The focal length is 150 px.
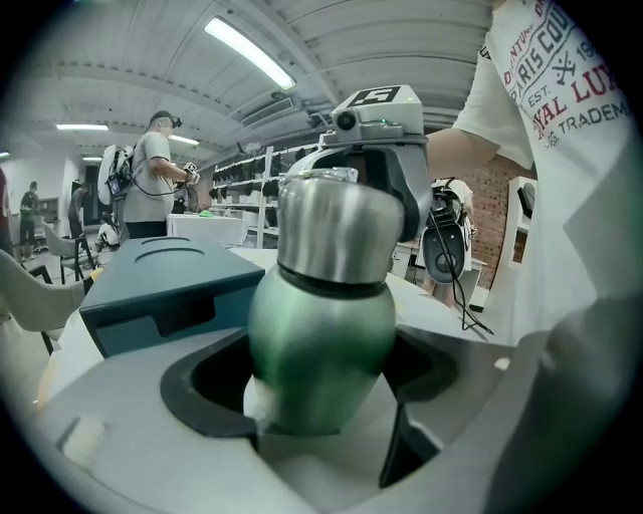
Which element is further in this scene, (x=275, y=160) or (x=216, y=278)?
(x=275, y=160)

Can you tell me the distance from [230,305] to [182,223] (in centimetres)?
113.5

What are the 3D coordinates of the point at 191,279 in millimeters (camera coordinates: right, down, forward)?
(-106, 22, 104)

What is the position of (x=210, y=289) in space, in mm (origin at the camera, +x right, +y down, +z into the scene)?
(-91, 30, 110)

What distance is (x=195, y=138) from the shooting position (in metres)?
2.892

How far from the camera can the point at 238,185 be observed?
104.91 inches

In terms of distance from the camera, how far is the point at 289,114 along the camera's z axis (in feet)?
6.691

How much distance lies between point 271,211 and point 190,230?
5.616 ft

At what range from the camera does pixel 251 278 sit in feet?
0.455

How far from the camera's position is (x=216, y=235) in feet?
3.605

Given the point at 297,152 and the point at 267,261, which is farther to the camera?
the point at 297,152

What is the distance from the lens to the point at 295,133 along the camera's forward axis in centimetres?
257.1

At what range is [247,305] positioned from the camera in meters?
0.142

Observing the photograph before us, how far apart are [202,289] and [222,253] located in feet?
0.285

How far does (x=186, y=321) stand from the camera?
0.317 ft

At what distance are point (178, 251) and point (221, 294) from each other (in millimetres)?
114

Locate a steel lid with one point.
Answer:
(337, 225)
